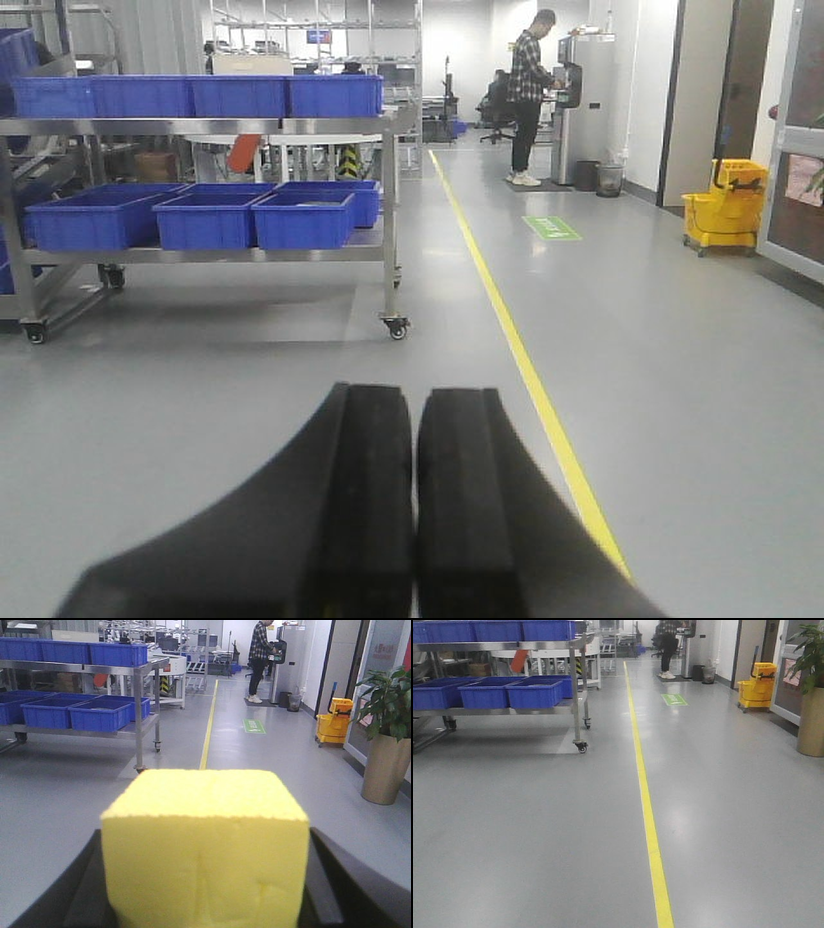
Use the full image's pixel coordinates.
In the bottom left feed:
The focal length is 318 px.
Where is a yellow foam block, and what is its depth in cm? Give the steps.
Location: (205, 839)
Edges: (102, 848), (308, 848)
Apparent span = 308 − 102 = 206 px
Actual span ≈ 5.0 cm
Depth = focal length × actual span ÷ apparent span = 318 × 5.0 ÷ 206 = 7.7 cm
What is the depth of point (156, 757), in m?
2.98
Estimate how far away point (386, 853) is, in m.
1.80
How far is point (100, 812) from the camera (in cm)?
204.6
